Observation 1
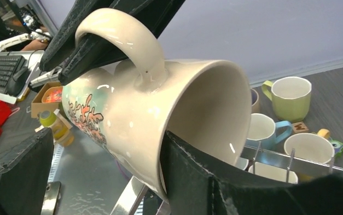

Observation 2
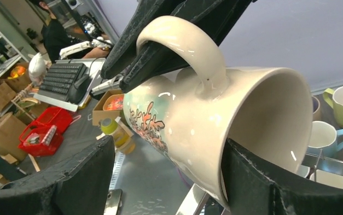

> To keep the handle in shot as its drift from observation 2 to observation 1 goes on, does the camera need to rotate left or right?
left
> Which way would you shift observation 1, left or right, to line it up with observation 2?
right
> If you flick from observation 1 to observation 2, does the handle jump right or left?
right
